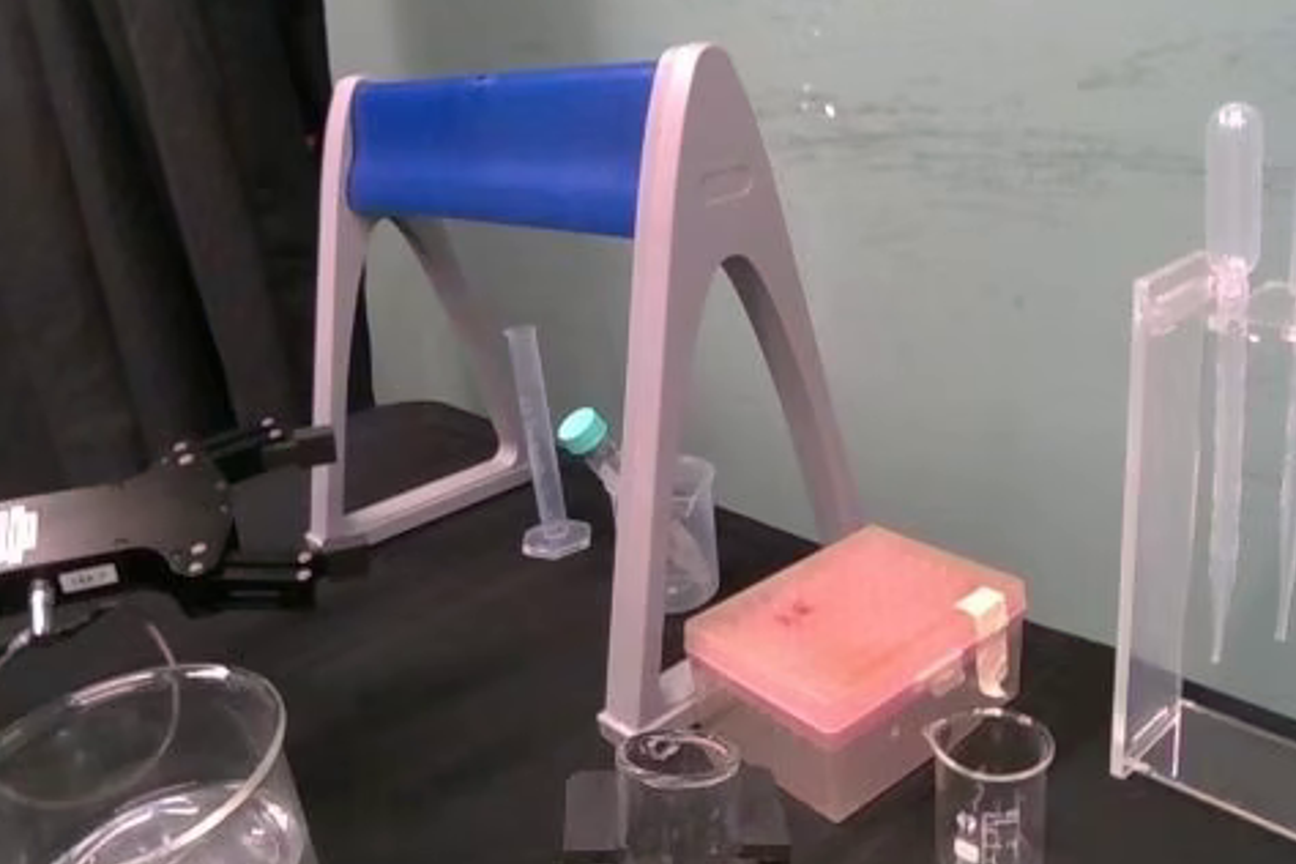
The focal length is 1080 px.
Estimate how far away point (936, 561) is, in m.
0.456
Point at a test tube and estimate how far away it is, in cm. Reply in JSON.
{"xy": [556, 537], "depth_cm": 63.3}
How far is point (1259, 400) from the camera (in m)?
0.596
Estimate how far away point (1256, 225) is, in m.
0.325
